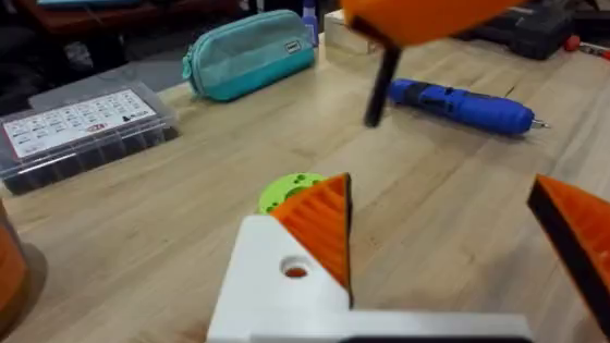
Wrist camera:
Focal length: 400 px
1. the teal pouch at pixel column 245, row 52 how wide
10.4 centimeters wide.
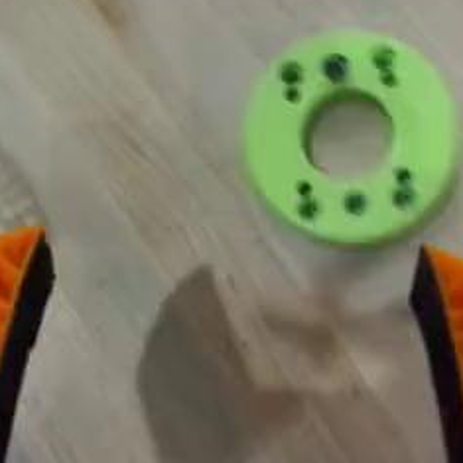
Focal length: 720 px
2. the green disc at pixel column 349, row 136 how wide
8.9 centimeters wide.
